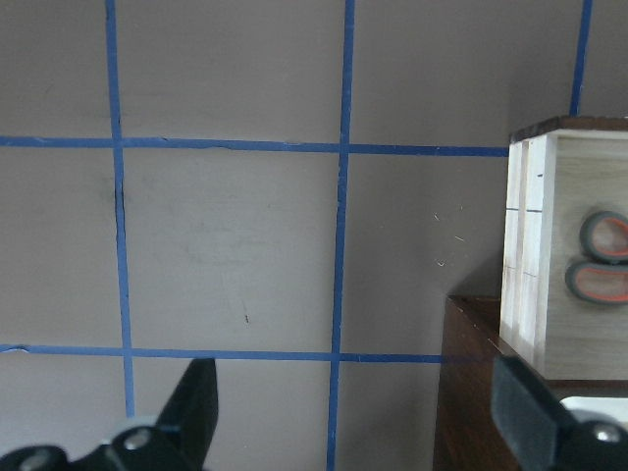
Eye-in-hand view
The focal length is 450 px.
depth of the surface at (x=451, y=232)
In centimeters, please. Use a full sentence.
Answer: The surface at (x=451, y=232) has a depth from the camera of 50.5cm.
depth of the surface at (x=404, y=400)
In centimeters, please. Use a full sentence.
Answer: The surface at (x=404, y=400) has a depth from the camera of 53.1cm.
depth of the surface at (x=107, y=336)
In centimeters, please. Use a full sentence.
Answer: The surface at (x=107, y=336) has a depth from the camera of 52.0cm.
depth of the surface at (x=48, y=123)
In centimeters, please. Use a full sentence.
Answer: The surface at (x=48, y=123) has a depth from the camera of 48.9cm.
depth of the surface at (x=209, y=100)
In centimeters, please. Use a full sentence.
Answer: The surface at (x=209, y=100) has a depth from the camera of 48.7cm.
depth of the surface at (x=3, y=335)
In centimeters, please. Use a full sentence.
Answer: The surface at (x=3, y=335) has a depth from the camera of 51.9cm.
